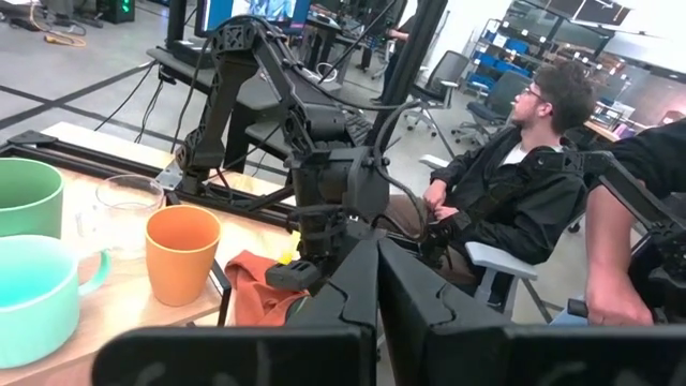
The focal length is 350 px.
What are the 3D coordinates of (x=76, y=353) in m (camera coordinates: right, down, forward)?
(-0.268, 0.157, 0.342)

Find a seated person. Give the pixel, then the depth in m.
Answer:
(549,209), 1.024 m

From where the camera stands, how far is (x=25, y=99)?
2.404 m

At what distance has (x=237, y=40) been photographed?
20.02 inches

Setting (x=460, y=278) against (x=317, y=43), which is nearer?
(x=460, y=278)

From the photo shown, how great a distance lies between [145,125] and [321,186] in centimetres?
275.5

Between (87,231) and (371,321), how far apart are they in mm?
503

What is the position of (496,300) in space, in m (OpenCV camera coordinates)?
(0.556, 0.385, 1.269)

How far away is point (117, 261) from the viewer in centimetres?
43.2

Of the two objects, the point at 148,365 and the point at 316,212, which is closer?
the point at 148,365

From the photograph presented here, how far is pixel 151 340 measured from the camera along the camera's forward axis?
35 millimetres

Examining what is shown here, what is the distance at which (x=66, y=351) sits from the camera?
0.340 m

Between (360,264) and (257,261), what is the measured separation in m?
0.626

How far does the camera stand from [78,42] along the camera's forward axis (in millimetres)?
3429

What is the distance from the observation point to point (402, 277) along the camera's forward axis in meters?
0.078

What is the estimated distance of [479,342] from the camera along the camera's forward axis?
0.043 m

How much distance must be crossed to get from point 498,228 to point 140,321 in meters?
0.988

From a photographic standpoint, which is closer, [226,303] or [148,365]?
[148,365]
